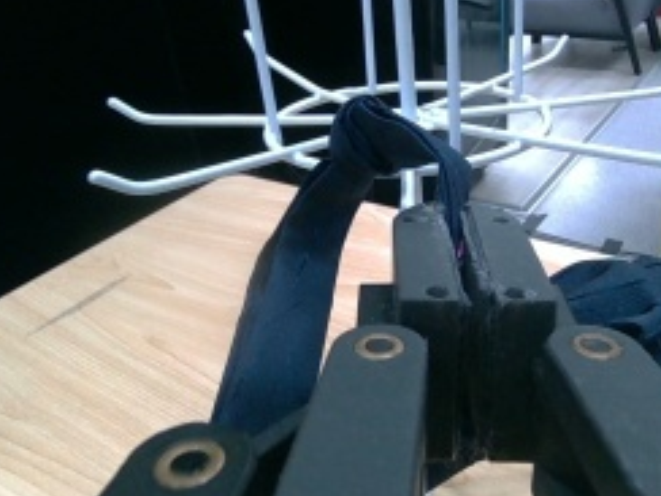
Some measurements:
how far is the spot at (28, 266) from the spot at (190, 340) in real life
0.730 meters

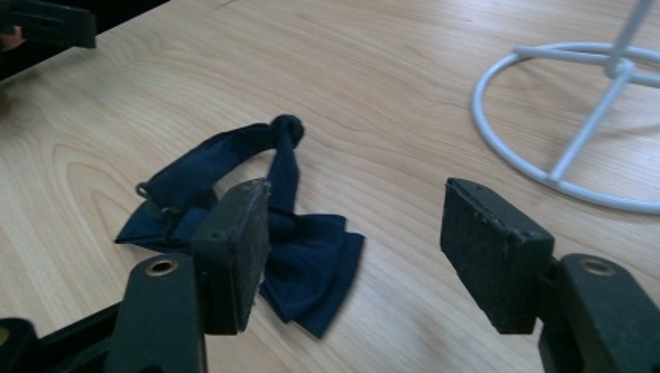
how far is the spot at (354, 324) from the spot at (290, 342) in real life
0.026 meters

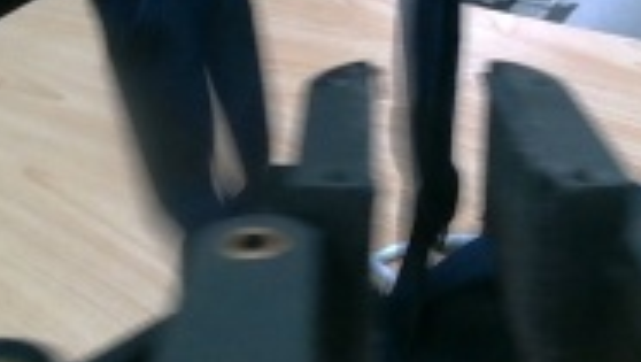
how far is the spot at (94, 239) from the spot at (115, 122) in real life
0.090 meters

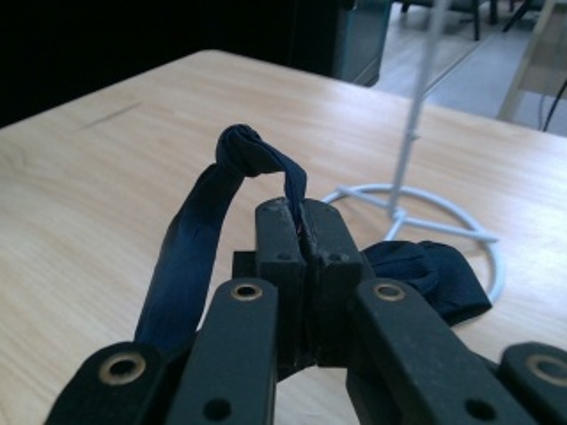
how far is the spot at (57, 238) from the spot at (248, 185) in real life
0.153 meters

